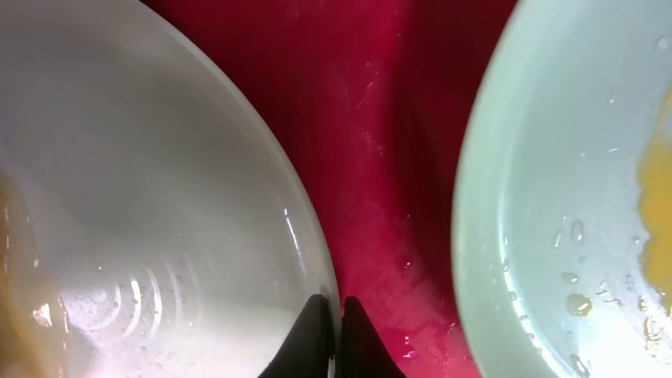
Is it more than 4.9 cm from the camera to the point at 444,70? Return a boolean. true
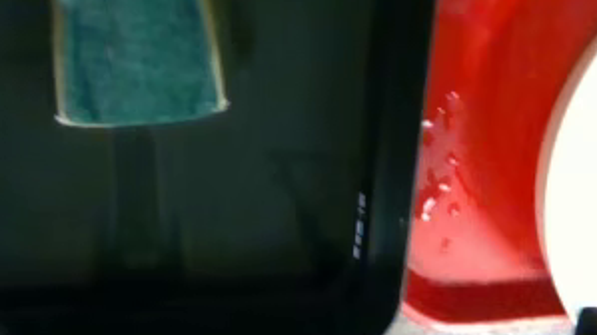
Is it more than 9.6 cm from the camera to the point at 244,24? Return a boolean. true
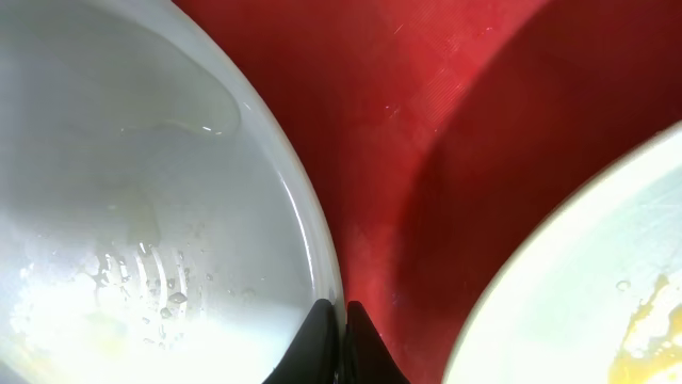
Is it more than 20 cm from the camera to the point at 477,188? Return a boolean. false
